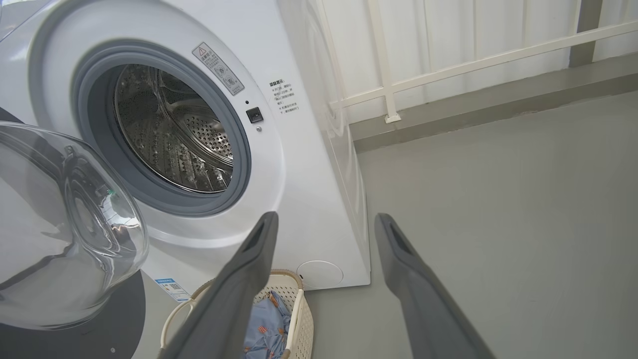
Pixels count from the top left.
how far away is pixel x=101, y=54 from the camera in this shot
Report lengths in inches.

13.9 in from the camera.

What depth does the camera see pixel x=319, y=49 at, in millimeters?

Roughly 504 mm from the viewpoint.

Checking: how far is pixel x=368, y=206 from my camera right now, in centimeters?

80.5 cm, roughly.

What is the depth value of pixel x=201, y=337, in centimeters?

5.6 cm, roughly.

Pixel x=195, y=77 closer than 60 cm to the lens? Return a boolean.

True

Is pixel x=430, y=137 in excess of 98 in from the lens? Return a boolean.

False

